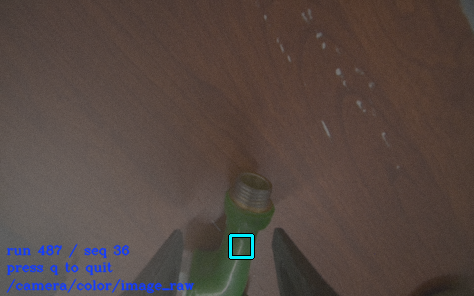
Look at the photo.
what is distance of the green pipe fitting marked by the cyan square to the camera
9.0 cm
